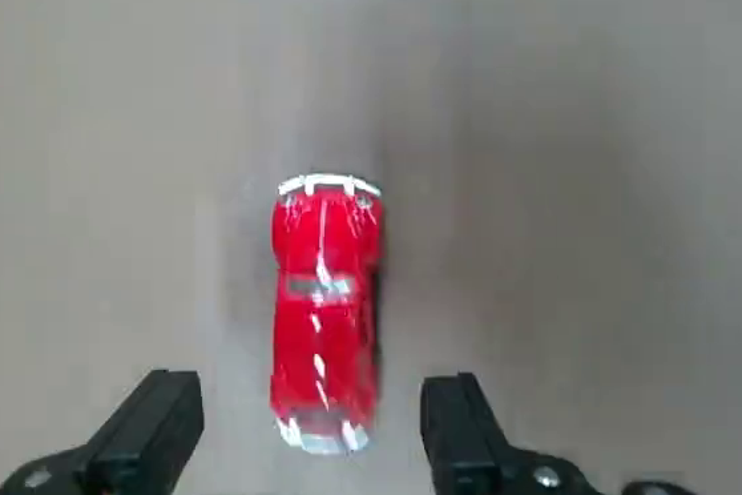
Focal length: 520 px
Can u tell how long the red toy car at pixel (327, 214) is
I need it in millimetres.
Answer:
Approximately 119 millimeters.
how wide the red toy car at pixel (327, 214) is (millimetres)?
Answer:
Approximately 40 millimeters.
